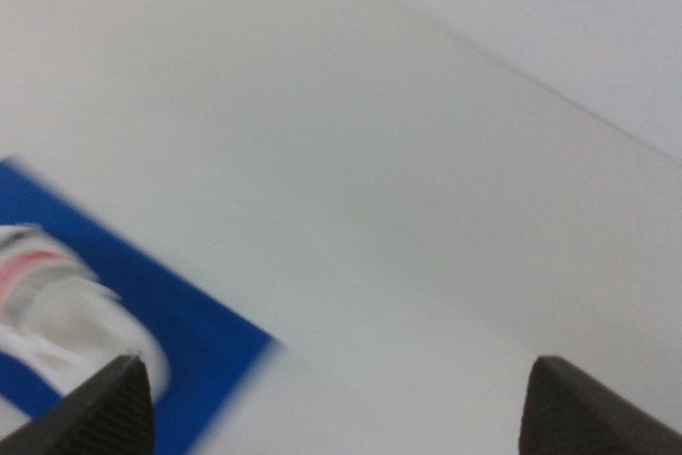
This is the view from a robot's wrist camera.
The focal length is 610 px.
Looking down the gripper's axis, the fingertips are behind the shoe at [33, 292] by 18.0 cm.
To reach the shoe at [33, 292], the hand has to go left.
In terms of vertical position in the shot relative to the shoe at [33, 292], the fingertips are further down.
